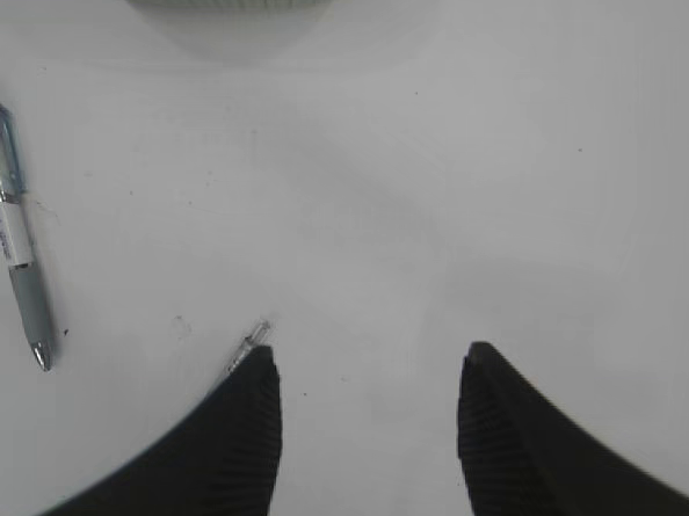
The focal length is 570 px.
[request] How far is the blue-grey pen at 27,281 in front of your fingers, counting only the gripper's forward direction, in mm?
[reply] 156 mm
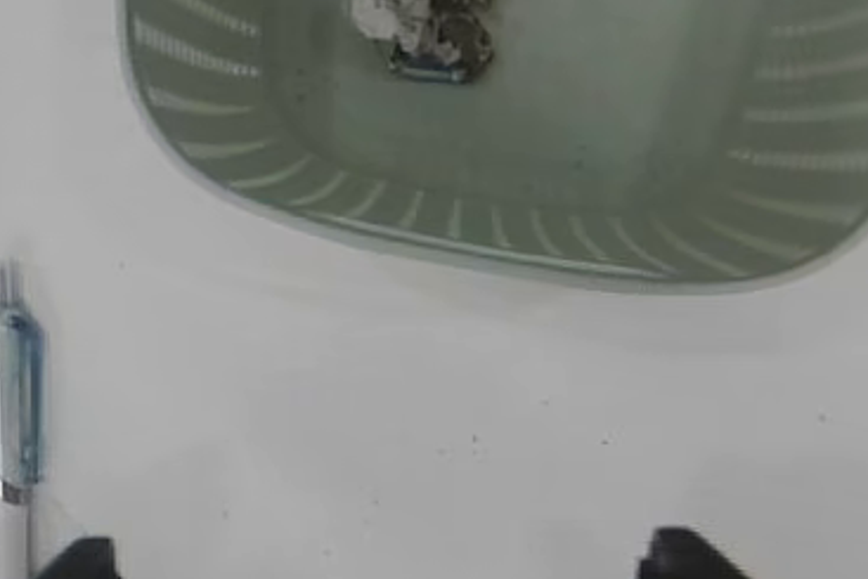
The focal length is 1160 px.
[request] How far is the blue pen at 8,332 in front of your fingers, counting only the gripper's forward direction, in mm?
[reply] 178 mm
